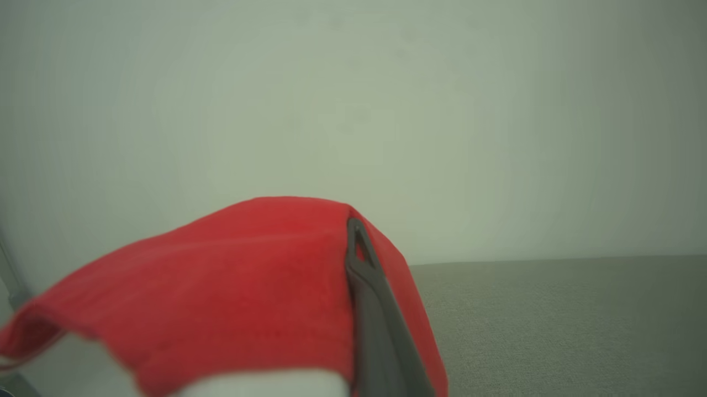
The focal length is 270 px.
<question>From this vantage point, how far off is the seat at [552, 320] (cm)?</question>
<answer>Approximately 39.3 centimetres.</answer>
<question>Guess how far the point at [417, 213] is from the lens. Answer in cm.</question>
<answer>Approximately 59.2 centimetres.</answer>
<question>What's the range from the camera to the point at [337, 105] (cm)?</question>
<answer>Approximately 52.2 centimetres.</answer>
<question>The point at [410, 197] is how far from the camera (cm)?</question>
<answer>Approximately 58.0 centimetres.</answer>
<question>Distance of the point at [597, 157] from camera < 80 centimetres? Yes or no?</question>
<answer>Yes.</answer>
